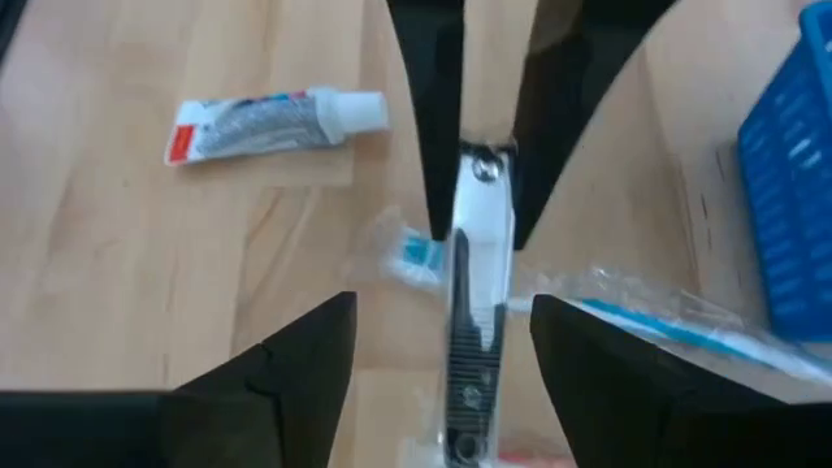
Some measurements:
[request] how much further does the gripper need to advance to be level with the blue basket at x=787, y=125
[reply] Roughly 5.3 cm
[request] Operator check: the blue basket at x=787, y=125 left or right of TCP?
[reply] Right
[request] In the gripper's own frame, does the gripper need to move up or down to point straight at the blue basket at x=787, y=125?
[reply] Up
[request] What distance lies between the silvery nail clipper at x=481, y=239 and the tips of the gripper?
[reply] Roughly 2.0 cm
